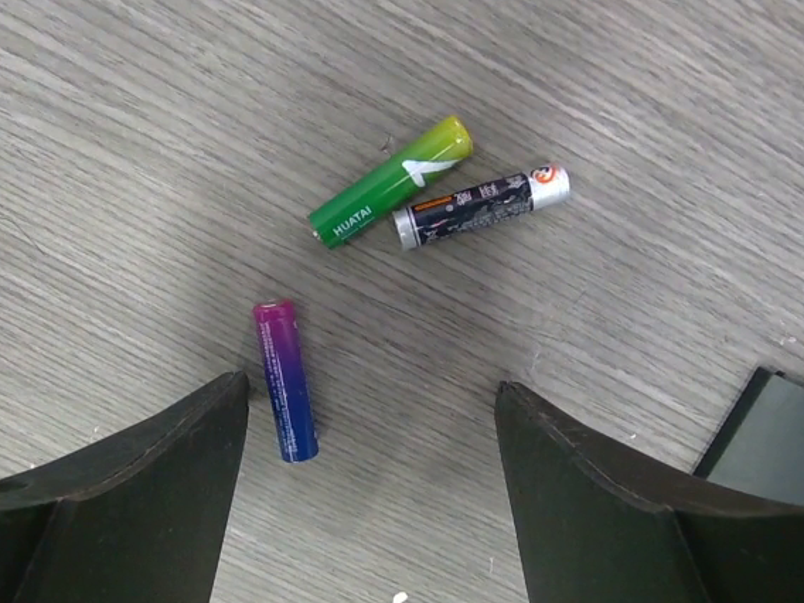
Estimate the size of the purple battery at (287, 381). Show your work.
True size ≈ 4.3 cm
Opposite edges: (272, 302), (302, 460)
Size in the image = √((302 − 272)² + (460 − 302)²) = 161 px
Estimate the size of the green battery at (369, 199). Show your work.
True size ≈ 4.2 cm
Opposite edges: (317, 237), (466, 131)
Size in the image = √((466 − 317)² + (237 − 131)²) = 183 px
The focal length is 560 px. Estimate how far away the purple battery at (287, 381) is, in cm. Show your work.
Depth = focal length × true size ÷ size in the image = 560 × 4.3 ÷ 161 = 15.0 cm
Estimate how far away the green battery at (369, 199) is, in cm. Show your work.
Depth = focal length × true size ÷ size in the image = 560 × 4.2 ÷ 183 = 12.9 cm
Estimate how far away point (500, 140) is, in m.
0.136
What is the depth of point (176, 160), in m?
0.138
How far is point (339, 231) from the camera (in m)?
0.133
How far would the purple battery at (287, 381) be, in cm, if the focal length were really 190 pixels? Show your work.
Depth = focal length × true size ÷ size in the image = 190 × 4.3 ÷ 161 = 5.1 cm
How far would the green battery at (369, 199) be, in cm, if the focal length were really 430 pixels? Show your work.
Depth = focal length × true size ÷ size in the image = 430 × 4.2 ÷ 183 = 9.9 cm
